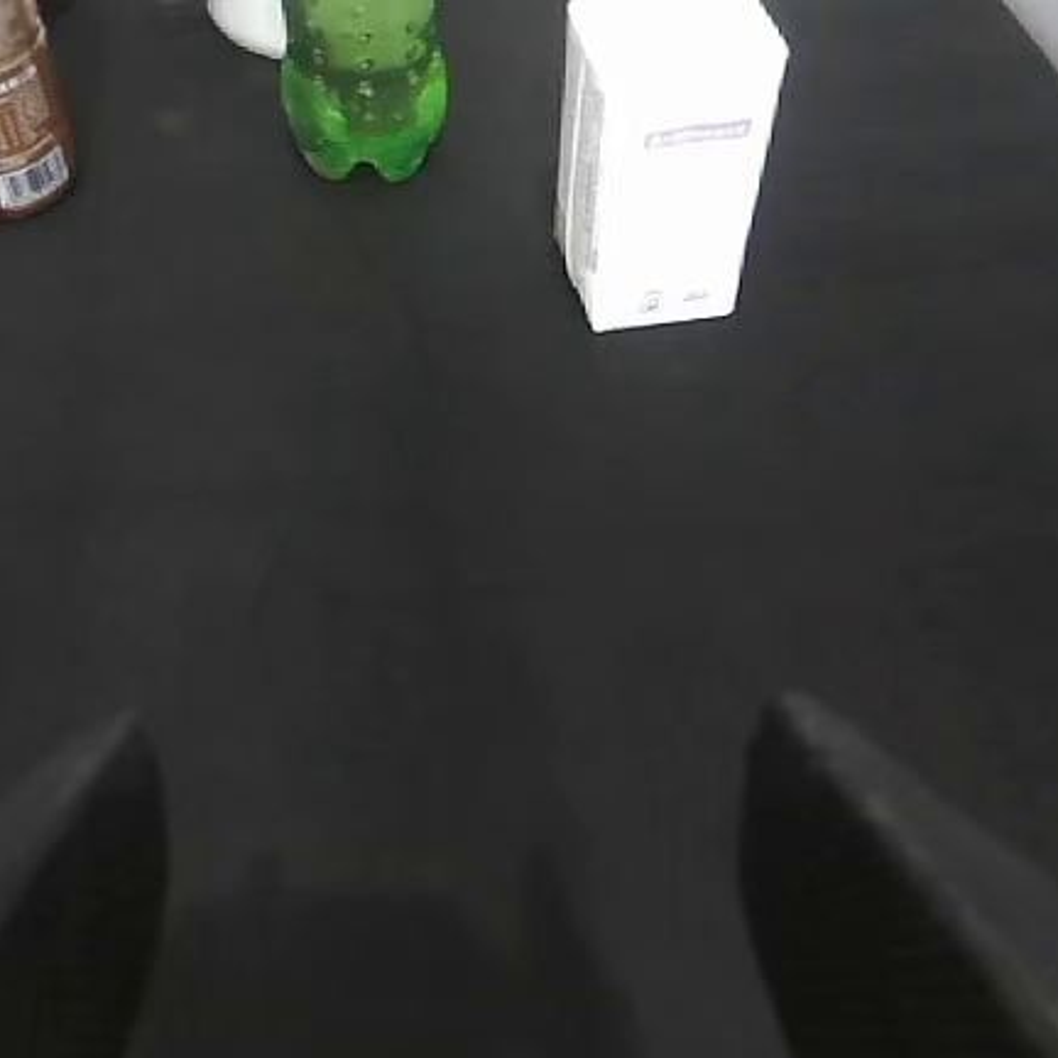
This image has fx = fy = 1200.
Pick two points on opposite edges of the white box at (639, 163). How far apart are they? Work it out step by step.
True span ≈ 6.2 cm
Endpoints: (557, 158), (763, 172)
Apparent span = √((763 − 557)² + (172 − 158)²) = 206 px
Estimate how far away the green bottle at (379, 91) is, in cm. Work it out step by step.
True span ≈ 5.6 cm
Endpoints: (280, 91), (446, 91)
Apparent span = 446 − 280 = 166 px
Depth = focal length × true span / apparent span = 1200 × 5.6 / 166 = 40.5 cm
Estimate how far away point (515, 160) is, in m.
0.42
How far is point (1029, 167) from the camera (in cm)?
41.3
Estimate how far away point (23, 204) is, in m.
0.40
